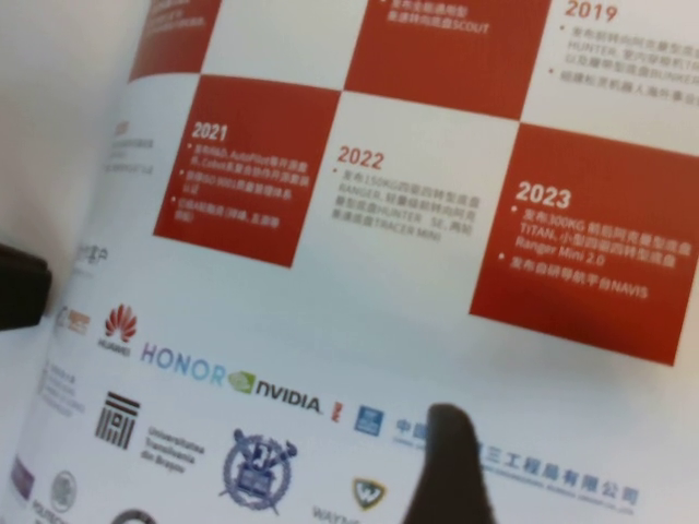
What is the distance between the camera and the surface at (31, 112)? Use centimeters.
23.5 cm
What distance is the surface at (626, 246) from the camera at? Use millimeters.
165 mm
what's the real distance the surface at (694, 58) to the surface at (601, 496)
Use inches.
4.4 in
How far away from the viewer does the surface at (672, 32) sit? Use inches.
6.8 in
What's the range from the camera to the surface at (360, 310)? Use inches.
6.8 in
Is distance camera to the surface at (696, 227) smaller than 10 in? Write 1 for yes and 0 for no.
1
